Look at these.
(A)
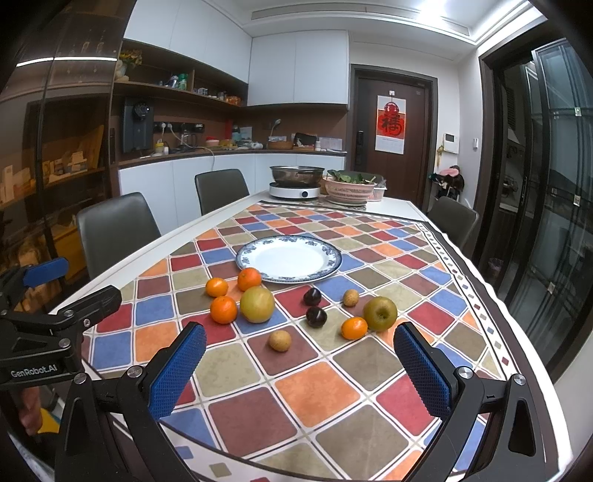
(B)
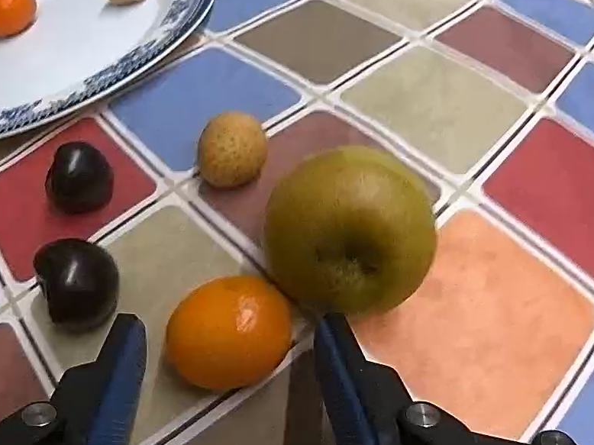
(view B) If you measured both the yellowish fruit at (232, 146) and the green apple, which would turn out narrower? The yellowish fruit.
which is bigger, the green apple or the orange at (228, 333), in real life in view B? The green apple.
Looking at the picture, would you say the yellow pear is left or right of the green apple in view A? Left.
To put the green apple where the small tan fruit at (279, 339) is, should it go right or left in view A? Left.
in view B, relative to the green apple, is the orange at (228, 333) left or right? Left.
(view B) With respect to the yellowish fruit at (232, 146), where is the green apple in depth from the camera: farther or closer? Closer.
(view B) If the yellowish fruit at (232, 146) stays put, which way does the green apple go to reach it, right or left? Left.
